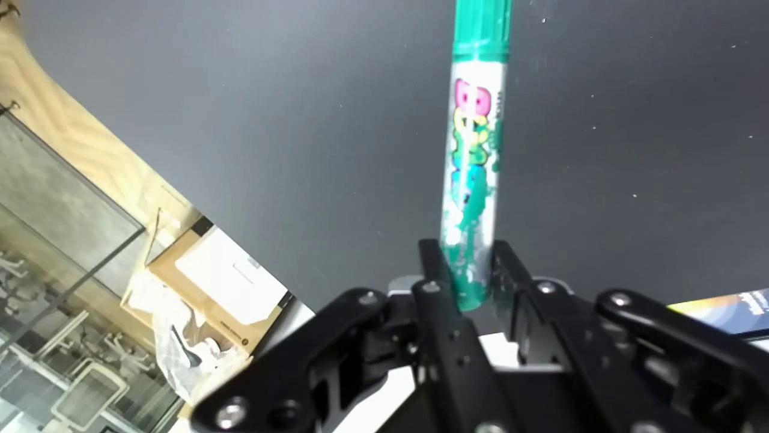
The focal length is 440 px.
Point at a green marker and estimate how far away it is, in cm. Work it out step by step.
Position in the image: (482, 26)
Edge pixels: (446, 152), (499, 156)
Apparent size = sqrt((499 - 446)^2 + (156 - 152)^2) = 53 px
Actual size: about 1.8 cm
Depth = focal length * actual size / apparent size = 440 * 1.8 / 53 = 14.9 cm
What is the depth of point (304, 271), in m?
0.689
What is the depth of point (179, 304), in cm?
231.9
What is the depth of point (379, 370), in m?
0.122
